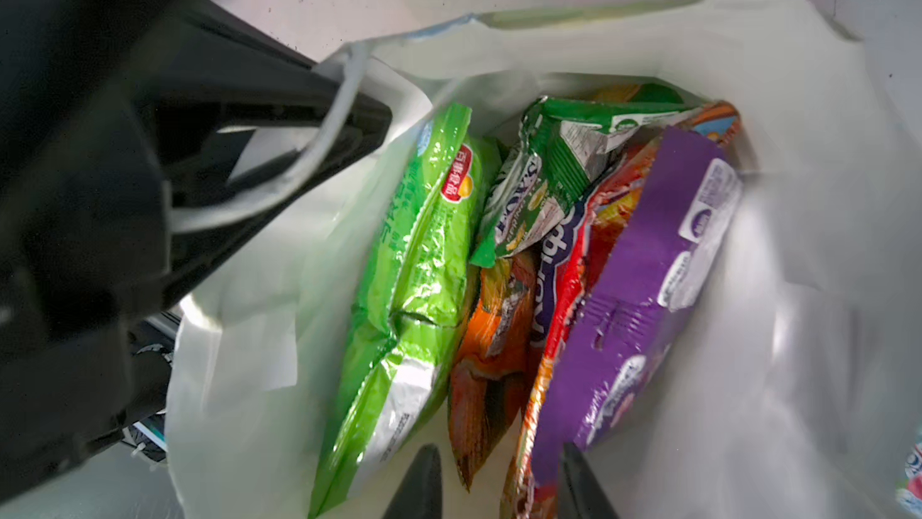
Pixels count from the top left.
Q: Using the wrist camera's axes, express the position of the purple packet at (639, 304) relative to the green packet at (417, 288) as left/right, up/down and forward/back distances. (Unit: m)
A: right: 0.085, down: 0.001, back: 0.025
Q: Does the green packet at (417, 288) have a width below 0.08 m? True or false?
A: true
